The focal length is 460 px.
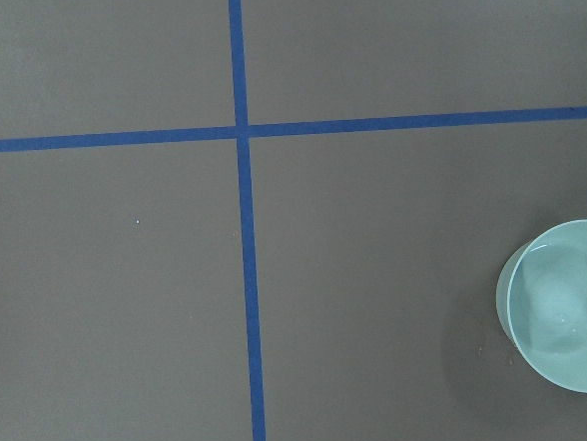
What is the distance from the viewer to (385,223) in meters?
0.371

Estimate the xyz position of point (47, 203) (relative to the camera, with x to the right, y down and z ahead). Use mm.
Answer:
(-197, -14, 373)

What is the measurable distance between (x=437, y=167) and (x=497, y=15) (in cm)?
13.6

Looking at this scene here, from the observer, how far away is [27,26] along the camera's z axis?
381 millimetres

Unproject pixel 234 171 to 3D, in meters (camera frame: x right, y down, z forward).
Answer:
(-0.048, -0.039, 0.374)

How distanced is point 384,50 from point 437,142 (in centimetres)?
8.7

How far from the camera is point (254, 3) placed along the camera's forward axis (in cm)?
38.1

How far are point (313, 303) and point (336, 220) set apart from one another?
69 millimetres

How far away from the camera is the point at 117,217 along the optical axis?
1.222 feet

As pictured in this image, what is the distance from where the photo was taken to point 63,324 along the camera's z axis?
1.209ft

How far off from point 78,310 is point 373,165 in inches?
10.33

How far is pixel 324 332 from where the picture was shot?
1.204 feet

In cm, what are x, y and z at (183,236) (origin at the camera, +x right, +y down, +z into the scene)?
(-8.8, 1.3, 37.2)

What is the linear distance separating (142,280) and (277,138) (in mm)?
156

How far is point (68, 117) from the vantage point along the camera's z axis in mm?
377

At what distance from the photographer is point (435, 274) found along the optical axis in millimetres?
369

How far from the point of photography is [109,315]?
36.9 centimetres
